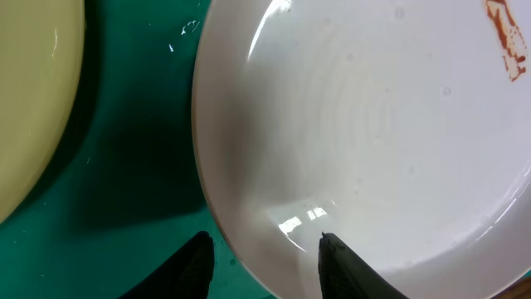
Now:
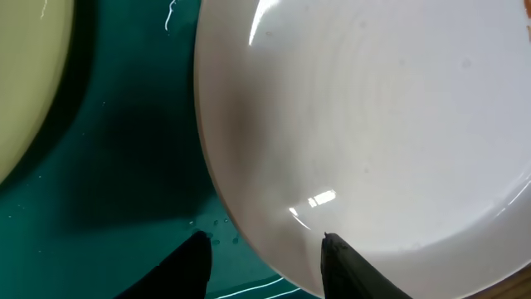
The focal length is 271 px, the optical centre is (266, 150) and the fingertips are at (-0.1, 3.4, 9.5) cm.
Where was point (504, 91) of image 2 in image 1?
[485, 117]
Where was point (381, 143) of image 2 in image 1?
[370, 161]
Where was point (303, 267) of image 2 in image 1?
[296, 288]
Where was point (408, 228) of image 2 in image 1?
[399, 244]
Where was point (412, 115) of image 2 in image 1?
[400, 137]
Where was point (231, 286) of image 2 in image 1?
out of view
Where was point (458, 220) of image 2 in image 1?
[447, 238]
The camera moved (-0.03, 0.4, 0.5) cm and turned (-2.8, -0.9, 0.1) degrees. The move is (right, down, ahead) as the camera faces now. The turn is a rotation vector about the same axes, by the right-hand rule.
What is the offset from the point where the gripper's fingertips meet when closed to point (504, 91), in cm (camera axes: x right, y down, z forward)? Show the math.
In image 1: (485, 117)
Lens distortion: small
Corrected for the turn = (485, 117) rotated by (2.8, 0.9, -0.1) degrees = (494, 103)
Disparity in y = 103 − 91 = 12 px
Pixels from centre = 103 − 150 = -47 px
Depth = (focal length × move down − pixels from centre × move ahead) ÷ disparity = (271 × 0.4 − (-47) × 0.5) ÷ 12 = (108.4 − (-23.5)) ÷ 12 = 131.9 ÷ 12 = 11.0 cm
Right of the camera = (x − centre x) × depth ÷ focal length = (504 − 266) × 11.0 ÷ 271 = 9.7 cm
Down from the camera = (y − centre y) × depth ÷ focal length = (91 − 150) × 11.0 ÷ 271 = -2.4 cm
From the fingertips = (right, down, depth) − fingertips = (9.7, -2.4, 11.0) − (-0.1, 3.4, 9.5) = (9.8, -5.8, 1.5) cm
Is that point where the fingertips would close? no
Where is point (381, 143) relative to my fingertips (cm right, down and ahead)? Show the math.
In image 1: (370, 161)
Lens distortion: small
Corrected for the turn = (370, 161) rotated by (2.8, 0.9, -0.1) degrees = (375, 148)
Disparity in x = 375 − 381 = -6 px, too small to triangulate
Depth ≈ 11.3 cm
Right of the camera = (x − centre x) × depth ÷ focal length = (381 − 266) × 11.3 ÷ 271 = 4.8 cm
Down from the camera = (y − centre y) × depth ÷ focal length = (143 − 150) × 11.3 ÷ 271 = -0.3 cm
From the fingertips = (right, down, depth) − fingertips = (4.8, -0.3, 11.3) − (-0.1, 3.4, 9.5) = (4.9, -3.7, 1.8) cm
Is that point where the fingertips would close? no
